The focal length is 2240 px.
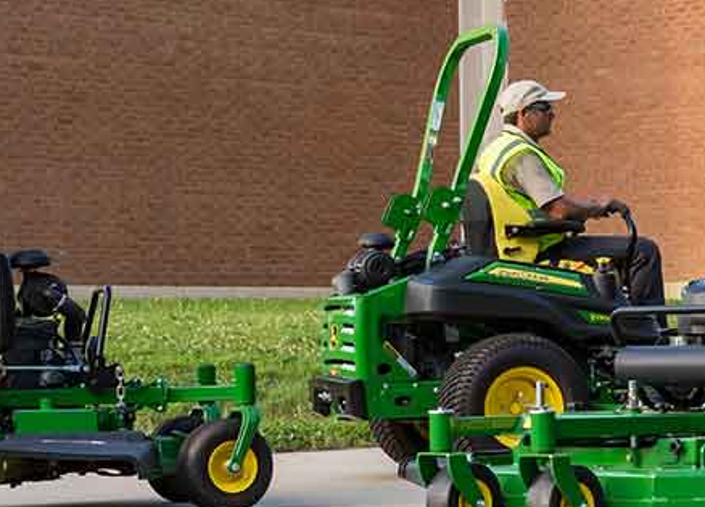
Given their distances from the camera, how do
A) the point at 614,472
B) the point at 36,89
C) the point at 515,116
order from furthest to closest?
the point at 36,89 → the point at 515,116 → the point at 614,472

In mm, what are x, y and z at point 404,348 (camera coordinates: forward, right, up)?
(10314, 241, -438)

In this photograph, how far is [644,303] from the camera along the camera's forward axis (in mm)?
11006

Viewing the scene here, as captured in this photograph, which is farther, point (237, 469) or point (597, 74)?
point (597, 74)

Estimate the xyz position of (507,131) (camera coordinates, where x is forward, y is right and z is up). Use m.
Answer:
(11.16, 0.77, 0.61)

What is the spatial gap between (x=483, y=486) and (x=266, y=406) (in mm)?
5962

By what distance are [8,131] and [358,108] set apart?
5.10 metres

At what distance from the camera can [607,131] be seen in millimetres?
28107

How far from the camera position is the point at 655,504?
752 centimetres

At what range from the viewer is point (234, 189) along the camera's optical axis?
89.3 feet

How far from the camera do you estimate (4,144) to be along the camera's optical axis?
82.9 ft

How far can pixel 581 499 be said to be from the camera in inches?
295

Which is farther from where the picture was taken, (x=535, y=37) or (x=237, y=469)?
(x=535, y=37)

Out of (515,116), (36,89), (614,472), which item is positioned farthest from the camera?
(36,89)

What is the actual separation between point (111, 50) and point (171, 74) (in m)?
0.85

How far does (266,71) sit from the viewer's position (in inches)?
1083

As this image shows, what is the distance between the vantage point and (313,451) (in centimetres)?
1267

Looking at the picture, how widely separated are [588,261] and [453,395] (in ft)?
5.82

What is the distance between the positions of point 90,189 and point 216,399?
16648 mm

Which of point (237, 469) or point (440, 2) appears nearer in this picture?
point (237, 469)

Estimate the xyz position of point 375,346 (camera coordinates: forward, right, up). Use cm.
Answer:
(1016, 11, -42)

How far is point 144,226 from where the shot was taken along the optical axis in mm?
26395

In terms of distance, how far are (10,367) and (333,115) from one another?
1922 cm
